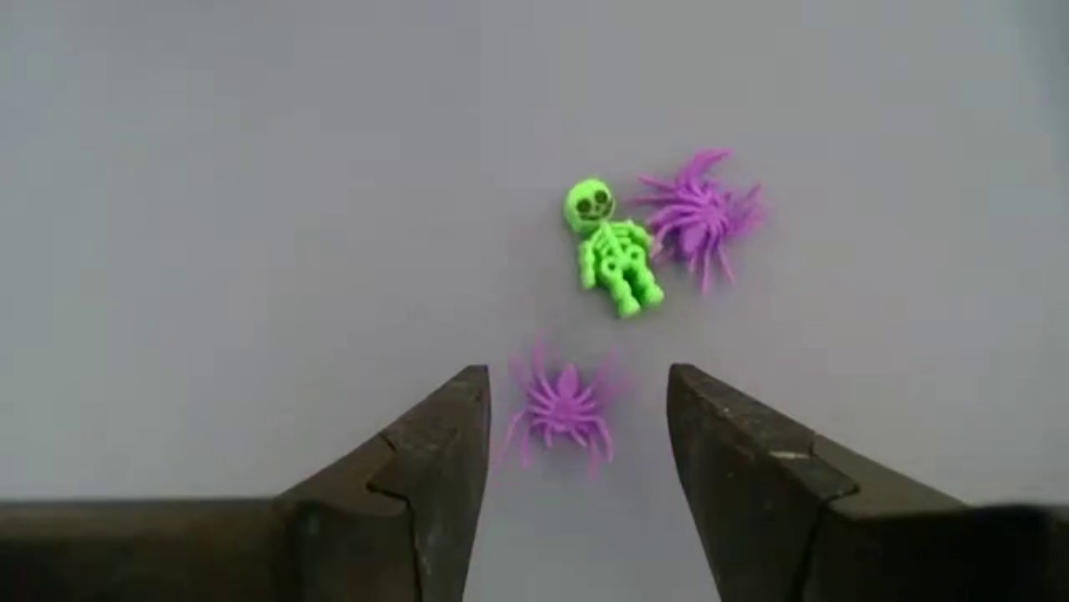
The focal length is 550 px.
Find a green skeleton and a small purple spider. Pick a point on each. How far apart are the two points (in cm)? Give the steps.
Green skeleton: pixel (613, 249), depth ≈ 13.2 cm
Small purple spider: pixel (707, 216), depth ≈ 13.5 cm
Gap in the image plane ≈ 2.5 cm
Depth gap = 13.5 − 13.2 = 0.3 cm
Total distance = √(gap in the image plane² + depth gap²) = √(2.5² + 0.3²) = 2.5 cm
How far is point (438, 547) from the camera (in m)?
0.07
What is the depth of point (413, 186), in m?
0.14
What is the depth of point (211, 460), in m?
0.14
